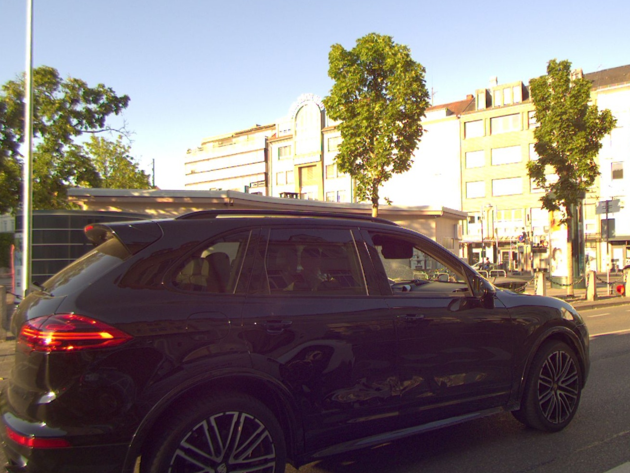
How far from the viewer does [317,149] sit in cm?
6080

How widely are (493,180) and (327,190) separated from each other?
20565 millimetres

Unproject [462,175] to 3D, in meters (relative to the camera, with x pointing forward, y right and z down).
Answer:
(50.74, 16.03, -6.33)

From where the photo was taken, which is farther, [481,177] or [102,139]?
[481,177]

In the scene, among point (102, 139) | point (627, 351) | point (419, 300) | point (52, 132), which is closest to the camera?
point (419, 300)

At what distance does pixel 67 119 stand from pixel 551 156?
68.5 feet

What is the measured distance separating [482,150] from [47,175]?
40.9 meters

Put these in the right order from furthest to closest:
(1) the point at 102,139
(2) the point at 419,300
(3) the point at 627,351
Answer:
(1) the point at 102,139
(3) the point at 627,351
(2) the point at 419,300

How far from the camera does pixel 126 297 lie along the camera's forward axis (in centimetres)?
239

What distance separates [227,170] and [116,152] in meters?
36.5

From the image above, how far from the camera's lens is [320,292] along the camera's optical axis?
9.72 ft

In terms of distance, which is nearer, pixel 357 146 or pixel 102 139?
pixel 357 146

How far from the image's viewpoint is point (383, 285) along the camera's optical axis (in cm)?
399

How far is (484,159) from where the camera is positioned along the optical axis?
4947 centimetres

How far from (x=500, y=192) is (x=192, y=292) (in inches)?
1980

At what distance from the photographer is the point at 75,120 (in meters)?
23.3

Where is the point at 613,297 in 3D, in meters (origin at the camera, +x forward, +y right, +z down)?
(15.91, 10.33, 2.01)

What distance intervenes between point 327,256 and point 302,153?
5822cm

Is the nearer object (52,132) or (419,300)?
(419,300)

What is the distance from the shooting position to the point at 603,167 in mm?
43141

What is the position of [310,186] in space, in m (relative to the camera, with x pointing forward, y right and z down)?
(62.01, -0.49, -6.27)

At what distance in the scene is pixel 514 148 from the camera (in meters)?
47.9

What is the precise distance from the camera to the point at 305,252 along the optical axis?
9.67 feet
